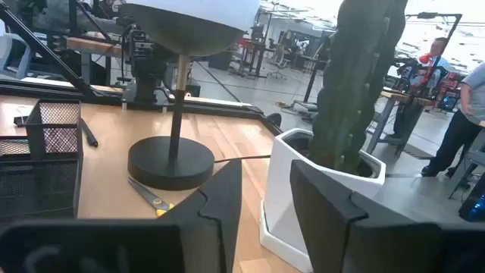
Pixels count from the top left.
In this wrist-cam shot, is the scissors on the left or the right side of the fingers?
left

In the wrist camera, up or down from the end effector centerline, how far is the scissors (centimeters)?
down: 15.9 centimetres

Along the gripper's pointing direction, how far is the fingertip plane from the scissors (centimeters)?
20.4 centimetres

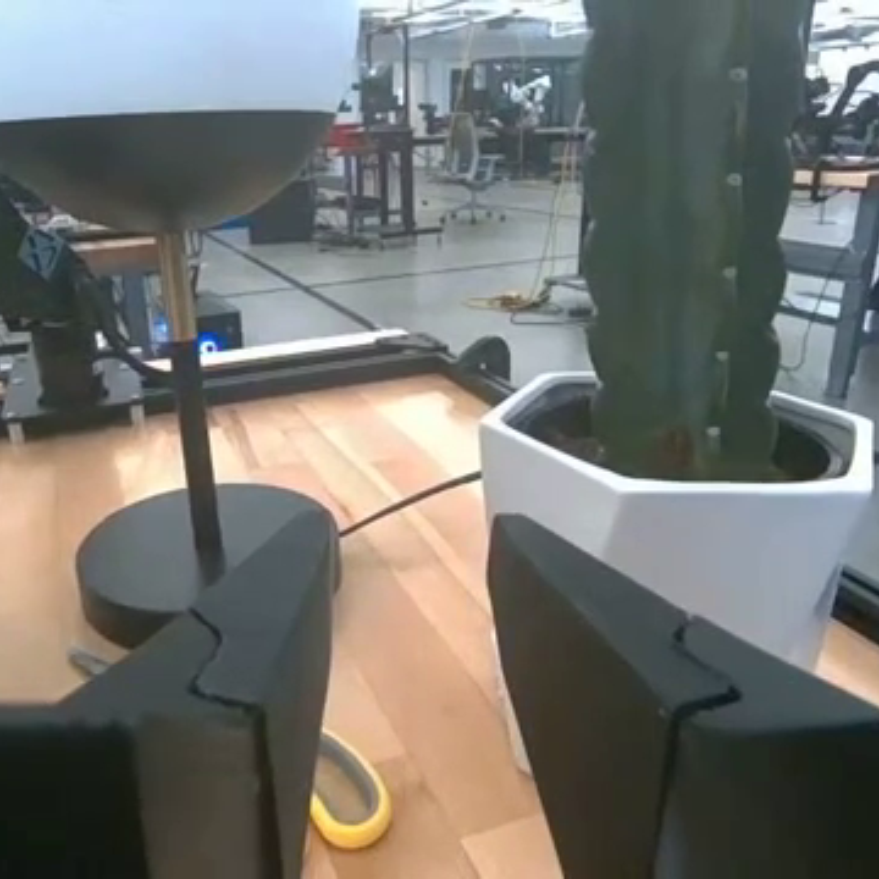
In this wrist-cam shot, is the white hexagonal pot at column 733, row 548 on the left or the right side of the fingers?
right

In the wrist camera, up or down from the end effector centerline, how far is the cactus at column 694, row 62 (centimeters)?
up: 8.0 centimetres

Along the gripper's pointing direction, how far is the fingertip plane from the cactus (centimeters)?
17.1 centimetres

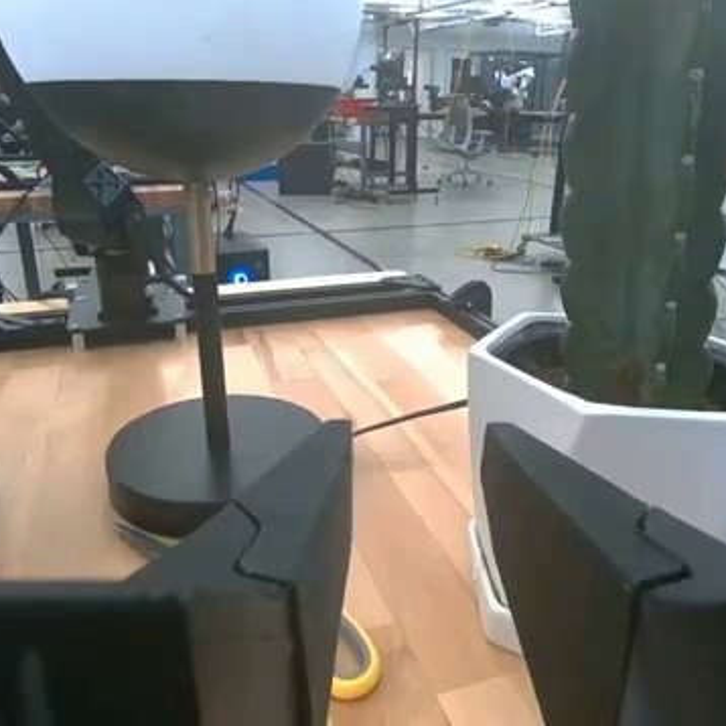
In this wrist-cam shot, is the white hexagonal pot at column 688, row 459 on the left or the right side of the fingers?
right

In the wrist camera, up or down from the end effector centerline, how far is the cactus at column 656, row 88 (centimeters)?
up: 6.6 centimetres

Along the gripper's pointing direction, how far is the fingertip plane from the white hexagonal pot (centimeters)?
12.7 centimetres

